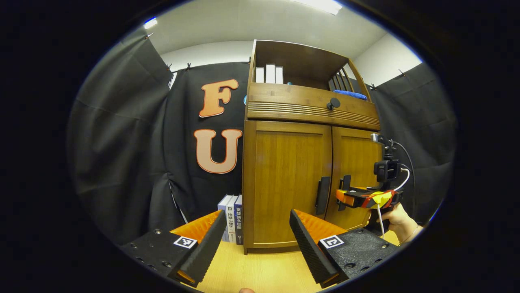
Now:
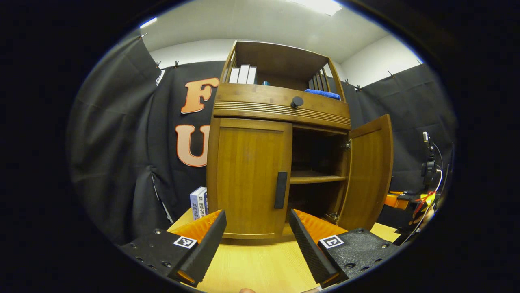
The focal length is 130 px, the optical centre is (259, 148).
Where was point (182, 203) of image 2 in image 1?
[201, 210]
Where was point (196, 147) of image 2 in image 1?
[217, 153]
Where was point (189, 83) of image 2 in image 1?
[205, 85]
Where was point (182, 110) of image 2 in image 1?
[200, 114]
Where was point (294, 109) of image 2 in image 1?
[330, 110]
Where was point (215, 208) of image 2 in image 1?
[251, 220]
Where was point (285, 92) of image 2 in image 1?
[318, 93]
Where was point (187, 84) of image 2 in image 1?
[203, 87]
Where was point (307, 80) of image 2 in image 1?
[327, 81]
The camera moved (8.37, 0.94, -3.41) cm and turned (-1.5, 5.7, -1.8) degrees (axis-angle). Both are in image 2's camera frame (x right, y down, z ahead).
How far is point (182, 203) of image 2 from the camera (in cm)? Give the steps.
Match in image 1: (201, 210)
Lens distortion: too large to triangulate
Depth by eye ≈ 80.4 cm
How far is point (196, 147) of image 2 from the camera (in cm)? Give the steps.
Match in image 1: (217, 153)
Lens distortion: too large to triangulate
Depth by eye ≈ 78.7 cm
